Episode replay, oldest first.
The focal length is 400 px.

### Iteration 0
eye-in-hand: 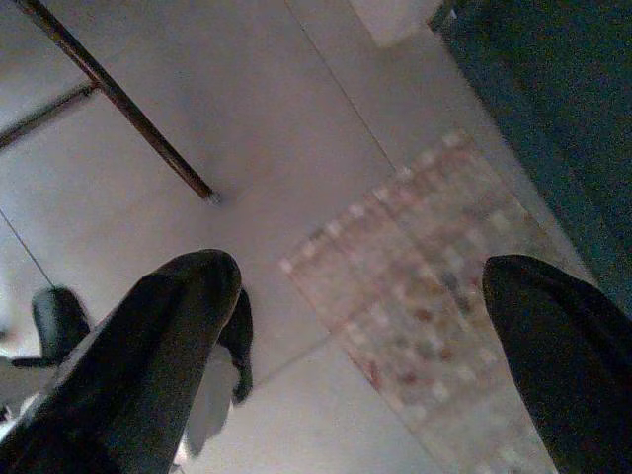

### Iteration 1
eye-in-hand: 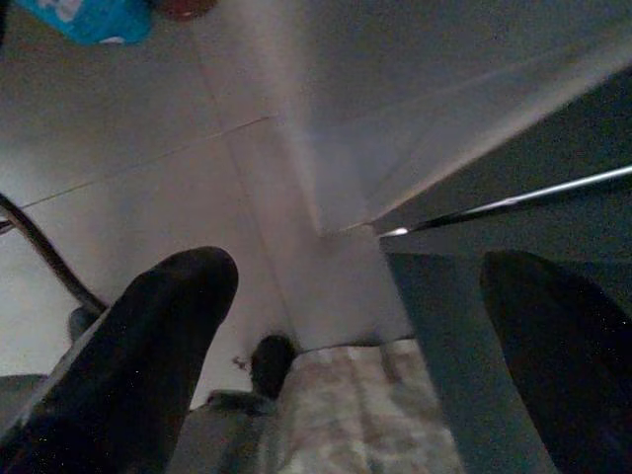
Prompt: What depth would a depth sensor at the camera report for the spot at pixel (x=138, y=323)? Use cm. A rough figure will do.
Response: 7

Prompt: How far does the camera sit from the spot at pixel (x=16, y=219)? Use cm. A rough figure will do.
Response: 52

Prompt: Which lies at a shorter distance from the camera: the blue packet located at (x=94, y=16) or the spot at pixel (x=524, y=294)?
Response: spot at pixel (x=524, y=294)

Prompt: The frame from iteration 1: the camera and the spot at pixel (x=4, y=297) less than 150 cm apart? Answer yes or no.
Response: yes

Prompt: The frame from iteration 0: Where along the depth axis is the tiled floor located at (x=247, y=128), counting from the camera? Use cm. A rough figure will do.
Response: 63

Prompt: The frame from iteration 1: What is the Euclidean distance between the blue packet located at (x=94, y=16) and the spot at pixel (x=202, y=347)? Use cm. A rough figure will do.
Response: 65

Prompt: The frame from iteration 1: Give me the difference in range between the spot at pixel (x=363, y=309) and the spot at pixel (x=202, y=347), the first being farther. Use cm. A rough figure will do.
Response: 57

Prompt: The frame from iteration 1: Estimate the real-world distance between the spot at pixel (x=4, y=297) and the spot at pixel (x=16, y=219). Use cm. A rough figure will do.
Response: 21

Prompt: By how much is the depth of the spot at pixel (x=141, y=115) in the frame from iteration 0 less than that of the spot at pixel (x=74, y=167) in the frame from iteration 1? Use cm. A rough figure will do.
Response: 14

